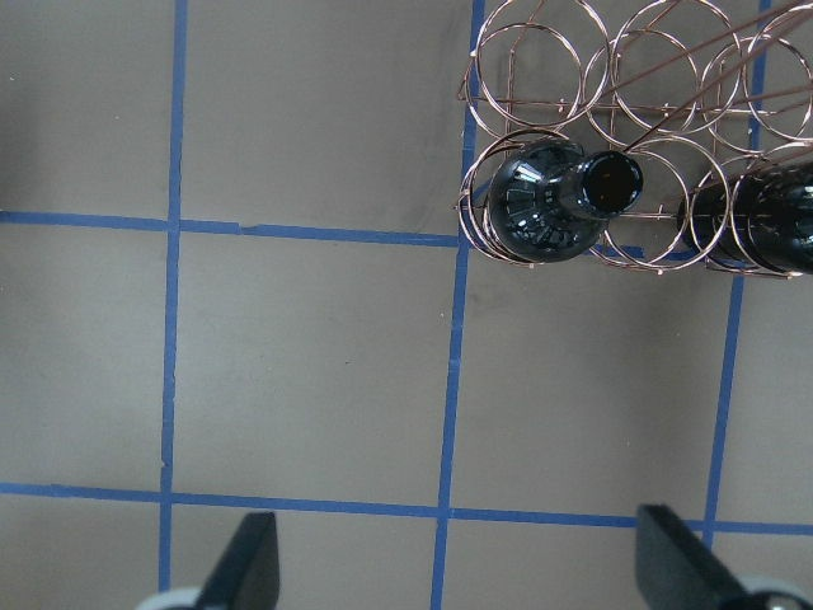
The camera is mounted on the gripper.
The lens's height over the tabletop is 502 millimeters.
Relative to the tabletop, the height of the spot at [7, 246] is 0 millimeters.
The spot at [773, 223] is 140 millimeters above the tabletop.
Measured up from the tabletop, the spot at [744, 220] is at 116 millimeters.
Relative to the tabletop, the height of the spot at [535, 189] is 180 millimeters.
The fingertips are 350 millimeters off the tabletop.
